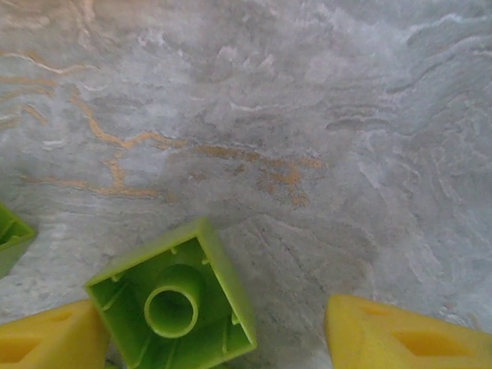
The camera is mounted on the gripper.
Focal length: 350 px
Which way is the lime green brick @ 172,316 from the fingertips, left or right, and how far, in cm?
1.2 centimeters left

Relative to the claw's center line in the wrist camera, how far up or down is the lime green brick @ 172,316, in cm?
0.1 centimeters down

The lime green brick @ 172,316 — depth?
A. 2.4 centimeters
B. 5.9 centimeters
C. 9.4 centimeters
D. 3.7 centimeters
C.

